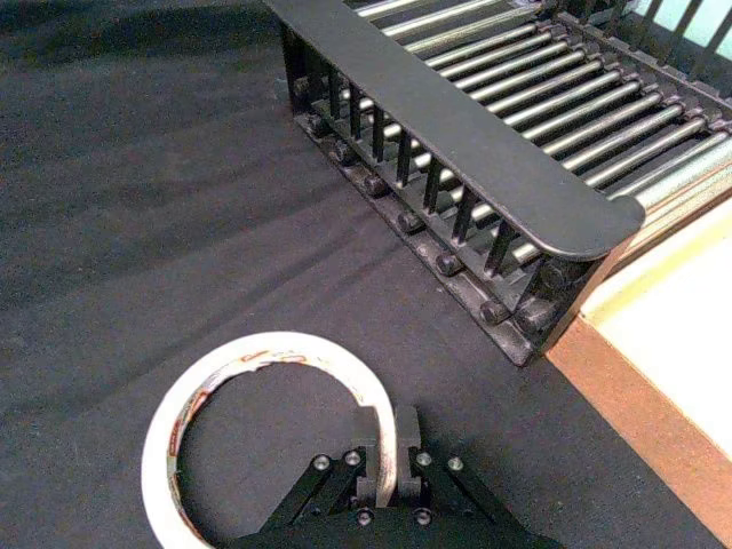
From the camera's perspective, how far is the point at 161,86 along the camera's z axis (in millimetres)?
325

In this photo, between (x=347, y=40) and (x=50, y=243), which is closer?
(x=347, y=40)

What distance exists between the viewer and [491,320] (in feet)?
0.653

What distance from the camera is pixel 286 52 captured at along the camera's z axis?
0.872 ft

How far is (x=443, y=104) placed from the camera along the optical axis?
160 millimetres

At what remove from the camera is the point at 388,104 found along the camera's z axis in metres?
0.161

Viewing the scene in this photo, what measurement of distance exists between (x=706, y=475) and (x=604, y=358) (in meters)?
0.048

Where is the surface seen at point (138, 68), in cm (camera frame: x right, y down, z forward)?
(-17.5, -16.2, 34.0)

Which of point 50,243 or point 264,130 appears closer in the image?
point 50,243

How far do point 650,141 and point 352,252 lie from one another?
0.676ft

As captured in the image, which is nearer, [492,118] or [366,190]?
[492,118]

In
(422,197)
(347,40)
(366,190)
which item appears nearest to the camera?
(347,40)

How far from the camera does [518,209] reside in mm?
130

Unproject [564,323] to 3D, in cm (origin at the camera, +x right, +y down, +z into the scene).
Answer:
(7.3, 1.6, 16.8)

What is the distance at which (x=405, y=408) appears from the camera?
0.561 ft

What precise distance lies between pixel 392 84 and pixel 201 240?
0.131m

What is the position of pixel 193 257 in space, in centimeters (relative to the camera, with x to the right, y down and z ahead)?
(-9.0, -1.2, 23.2)

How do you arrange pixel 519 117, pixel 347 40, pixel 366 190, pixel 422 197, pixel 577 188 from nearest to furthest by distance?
pixel 577 188
pixel 347 40
pixel 422 197
pixel 366 190
pixel 519 117

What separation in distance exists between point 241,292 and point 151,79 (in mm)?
214

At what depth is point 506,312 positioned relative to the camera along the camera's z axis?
0.638 feet

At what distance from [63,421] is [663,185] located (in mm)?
243

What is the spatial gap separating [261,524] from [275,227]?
14.4cm

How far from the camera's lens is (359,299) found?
217mm
